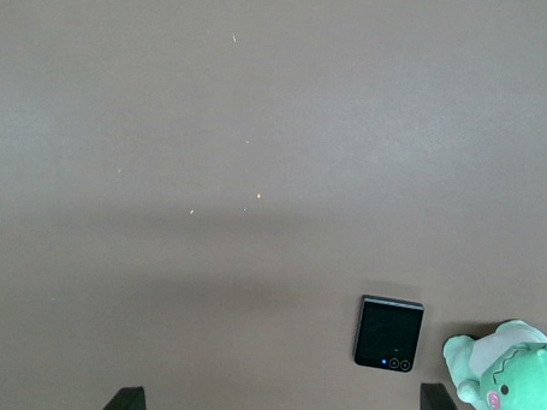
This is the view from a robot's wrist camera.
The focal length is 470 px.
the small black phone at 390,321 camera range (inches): 21.2
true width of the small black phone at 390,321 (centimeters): 7.0
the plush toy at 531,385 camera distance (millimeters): 387
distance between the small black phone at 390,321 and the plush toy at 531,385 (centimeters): 18.0
